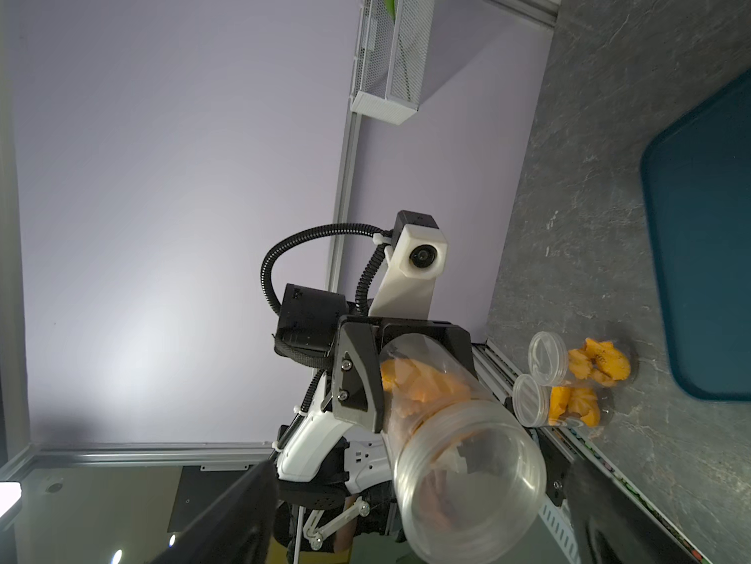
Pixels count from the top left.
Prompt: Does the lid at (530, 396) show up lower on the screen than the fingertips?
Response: no

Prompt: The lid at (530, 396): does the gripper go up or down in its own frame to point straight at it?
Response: down

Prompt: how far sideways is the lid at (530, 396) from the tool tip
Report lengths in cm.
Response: right: 14.1cm

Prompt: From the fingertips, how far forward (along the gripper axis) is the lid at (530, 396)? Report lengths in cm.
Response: approx. 27.9cm

